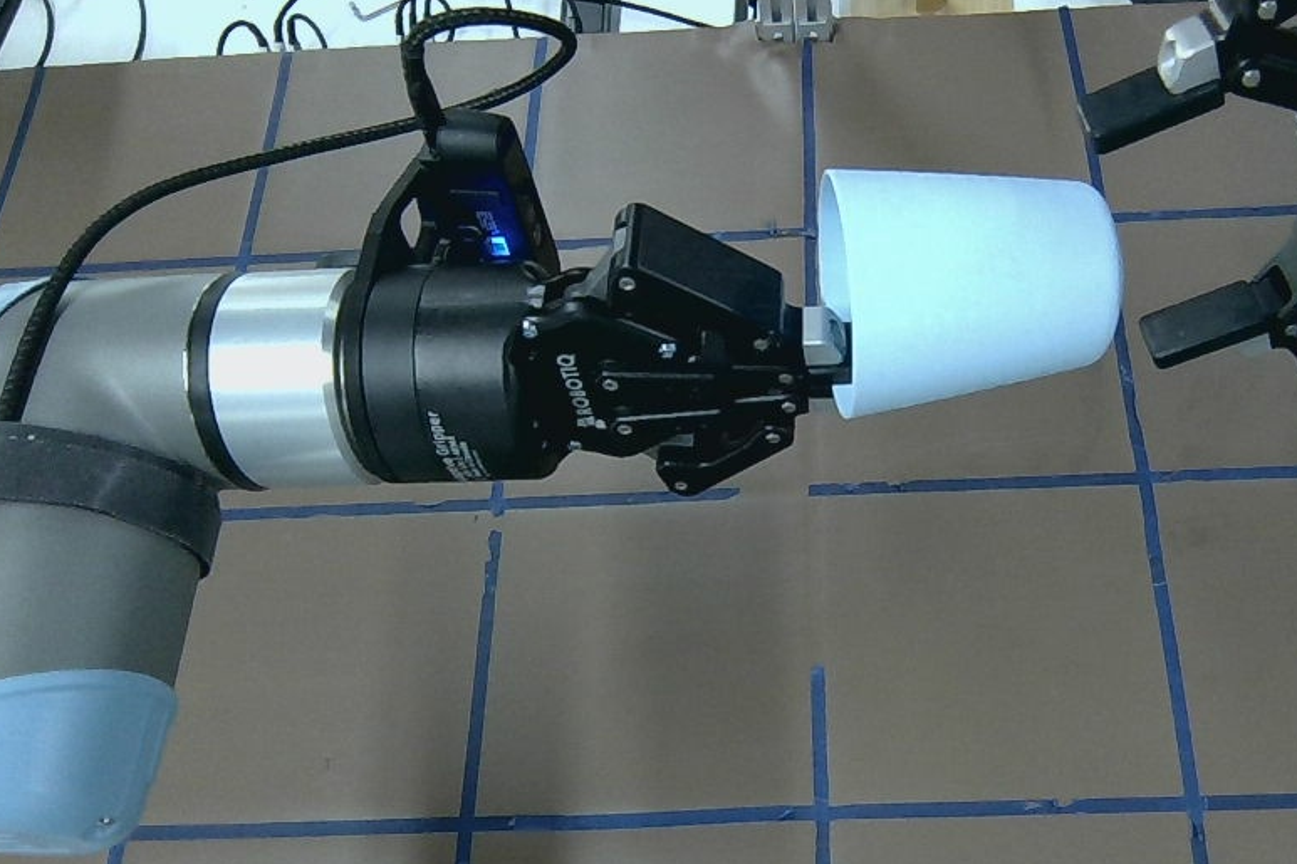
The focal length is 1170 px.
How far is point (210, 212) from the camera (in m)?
1.034
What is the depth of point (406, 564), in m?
0.878
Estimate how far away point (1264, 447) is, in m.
0.874
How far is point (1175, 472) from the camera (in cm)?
87.2
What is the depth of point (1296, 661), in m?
0.809
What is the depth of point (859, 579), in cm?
85.4
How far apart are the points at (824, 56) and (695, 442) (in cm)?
72.8
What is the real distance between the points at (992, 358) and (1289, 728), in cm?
55.7
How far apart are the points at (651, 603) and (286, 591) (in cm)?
27.5
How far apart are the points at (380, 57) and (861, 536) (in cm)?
66.6
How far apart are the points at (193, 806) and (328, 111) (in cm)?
61.8
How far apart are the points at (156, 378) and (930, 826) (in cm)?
55.8
